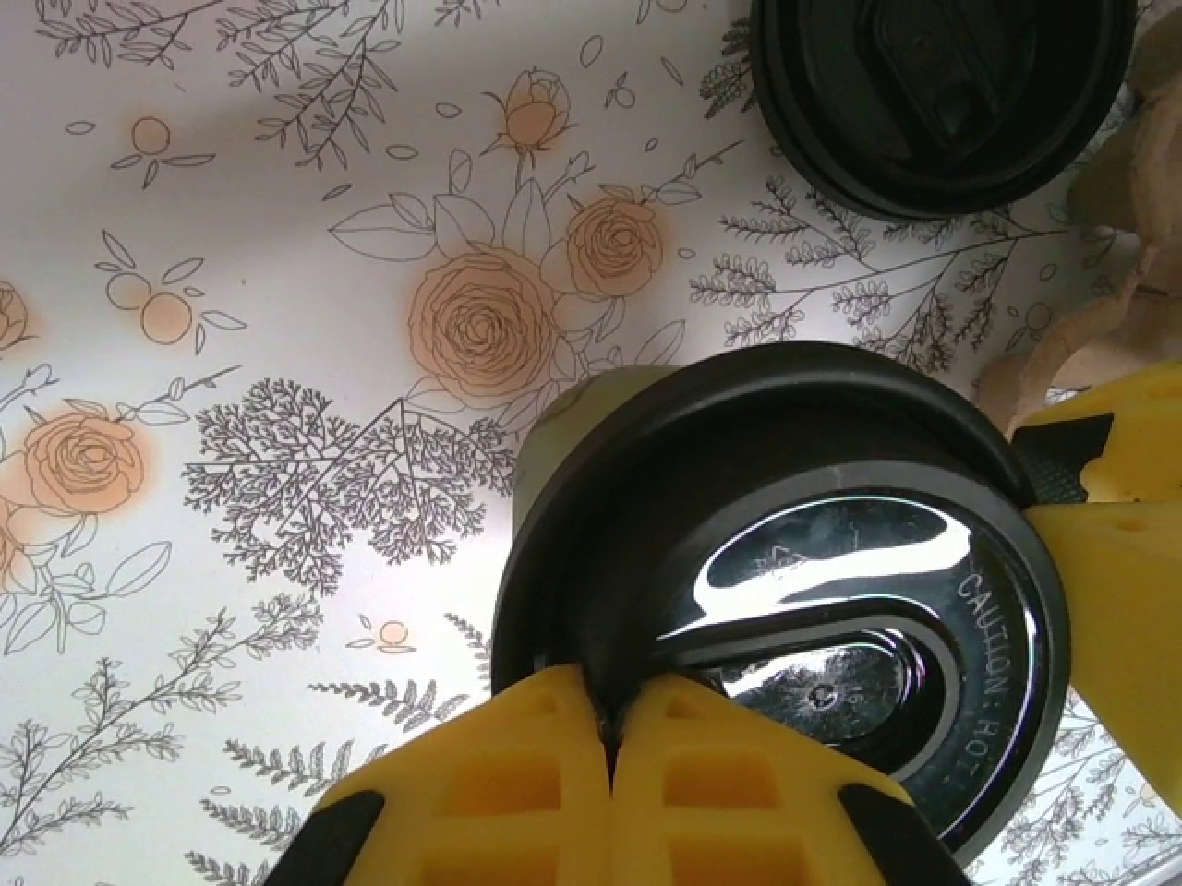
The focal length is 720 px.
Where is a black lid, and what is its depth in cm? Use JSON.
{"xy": [920, 109], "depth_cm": 18.2}
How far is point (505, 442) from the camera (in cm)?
20.1
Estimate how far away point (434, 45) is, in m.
0.176
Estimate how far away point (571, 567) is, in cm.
9.6
